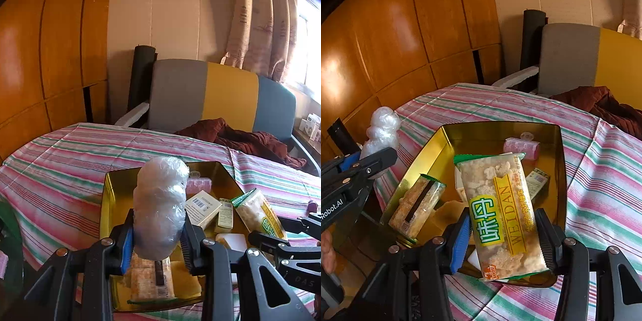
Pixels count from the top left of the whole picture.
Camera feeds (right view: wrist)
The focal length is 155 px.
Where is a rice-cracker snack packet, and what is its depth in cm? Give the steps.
Location: (501, 211)
Edge pixels: (471, 218), (532, 206)
Apparent span = √((532 − 471)² + (218 − 206)²) = 62 px
Actual span ≈ 4.4 cm
Distance from the camera = focal length × actual span ÷ apparent span = 155 × 4.4 ÷ 62 = 11.0 cm
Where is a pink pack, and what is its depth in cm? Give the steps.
Location: (522, 146)
Edge pixels: (505, 139), (539, 149)
Apparent span = √((539 − 505)² + (149 − 139)²) = 35 px
Actual span ≈ 6.6 cm
Distance from the camera = focal length × actual span ÷ apparent span = 155 × 6.6 ÷ 35 = 29.2 cm
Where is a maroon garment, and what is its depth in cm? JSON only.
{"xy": [629, 115], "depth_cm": 38.0}
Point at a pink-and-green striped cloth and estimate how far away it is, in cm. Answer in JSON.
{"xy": [617, 170], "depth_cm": 25.5}
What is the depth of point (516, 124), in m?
0.306
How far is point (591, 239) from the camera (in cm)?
18.5
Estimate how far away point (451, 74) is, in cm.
87.7
